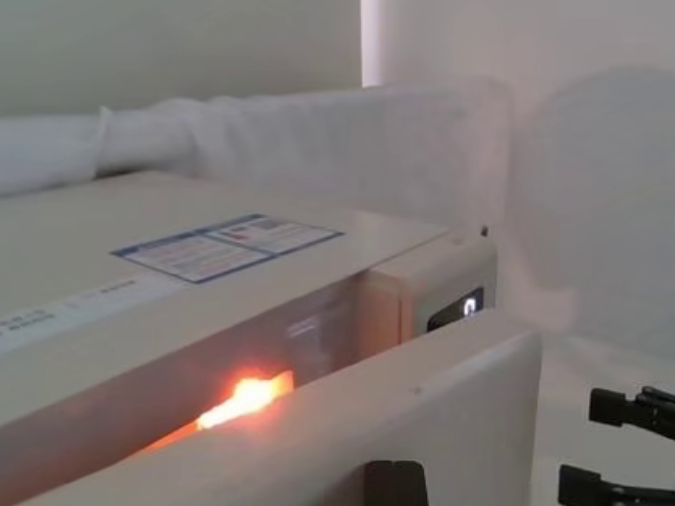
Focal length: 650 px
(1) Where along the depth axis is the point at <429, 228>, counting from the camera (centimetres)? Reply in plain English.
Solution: Seen from the camera, the point at <429, 228> lies at a depth of 33.0 centimetres.
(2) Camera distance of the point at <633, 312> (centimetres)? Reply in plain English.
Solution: The point at <633, 312> appears at a camera distance of 93.1 centimetres.
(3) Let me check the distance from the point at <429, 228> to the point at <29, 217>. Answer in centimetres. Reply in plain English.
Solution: The Euclidean distance from the point at <429, 228> to the point at <29, 217> measures 22.4 centimetres.
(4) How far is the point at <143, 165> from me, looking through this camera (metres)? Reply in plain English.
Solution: The distance between the lens and the point at <143, 165> is 0.497 metres.
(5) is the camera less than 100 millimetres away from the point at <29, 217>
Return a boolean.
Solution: false
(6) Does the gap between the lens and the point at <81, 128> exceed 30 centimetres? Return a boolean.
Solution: true
